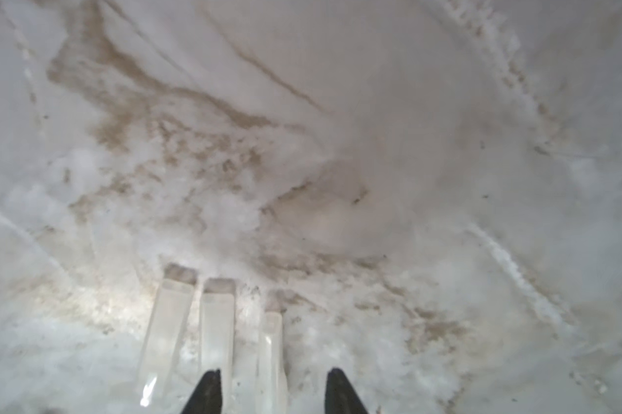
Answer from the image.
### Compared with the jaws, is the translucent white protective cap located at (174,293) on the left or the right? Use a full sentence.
Relative to the gripper, the translucent white protective cap located at (174,293) is on the left.

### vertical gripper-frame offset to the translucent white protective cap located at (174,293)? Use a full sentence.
The gripper's vertical error to the translucent white protective cap located at (174,293), expressed in its own frame, is 1.0 cm up.

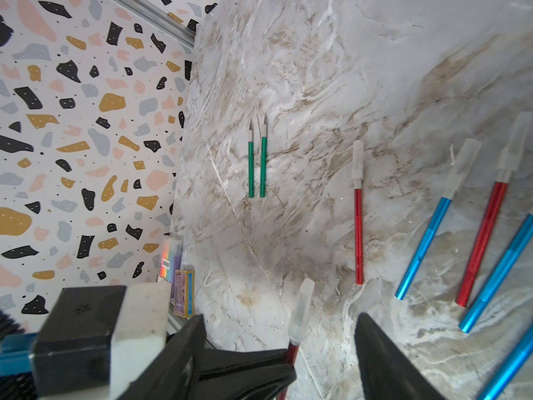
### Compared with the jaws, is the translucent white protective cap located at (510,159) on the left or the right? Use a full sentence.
Relative to the gripper, the translucent white protective cap located at (510,159) is on the right.

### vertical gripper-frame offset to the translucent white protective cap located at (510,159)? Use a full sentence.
The gripper's vertical error to the translucent white protective cap located at (510,159), expressed in its own frame, is 3.9 cm up.

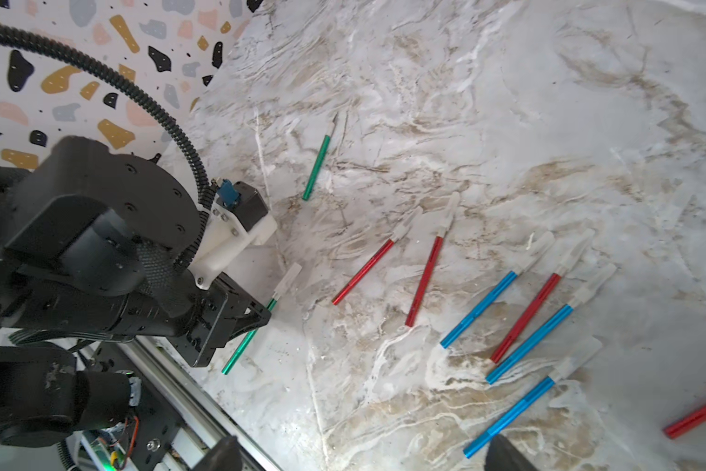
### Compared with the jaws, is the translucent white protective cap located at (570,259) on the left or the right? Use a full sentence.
Relative to the gripper, the translucent white protective cap located at (570,259) is on the right.

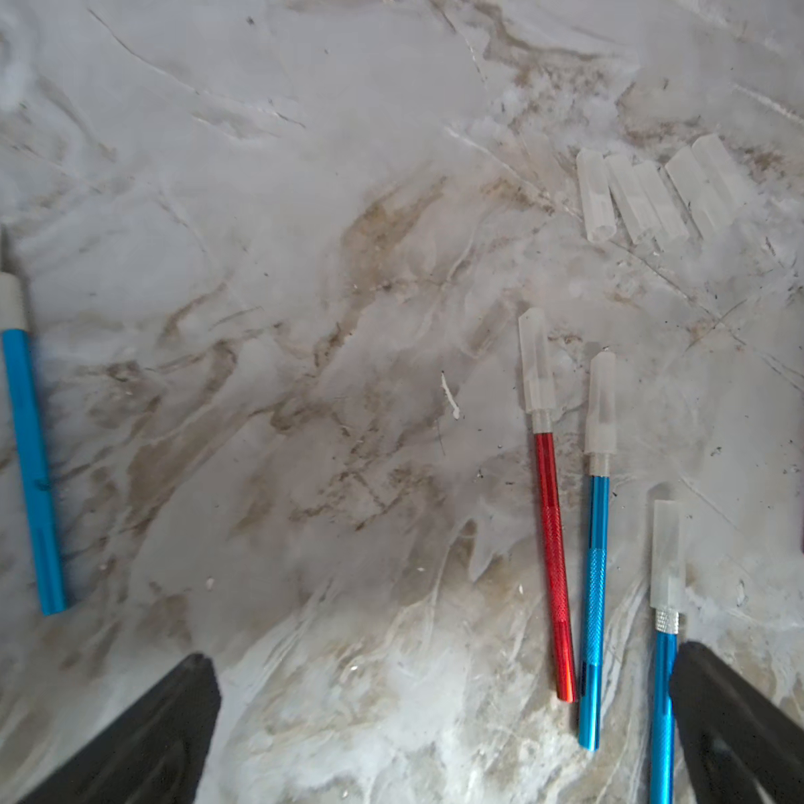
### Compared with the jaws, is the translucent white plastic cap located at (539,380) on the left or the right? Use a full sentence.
Relative to the gripper, the translucent white plastic cap located at (539,380) is on the right.

